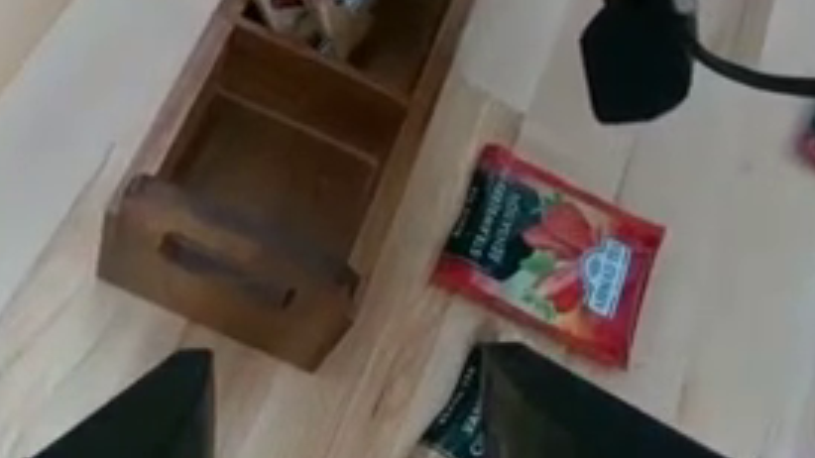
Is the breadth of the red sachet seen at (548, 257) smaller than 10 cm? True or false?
true

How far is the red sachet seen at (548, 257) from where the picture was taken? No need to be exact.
around 0.35 m

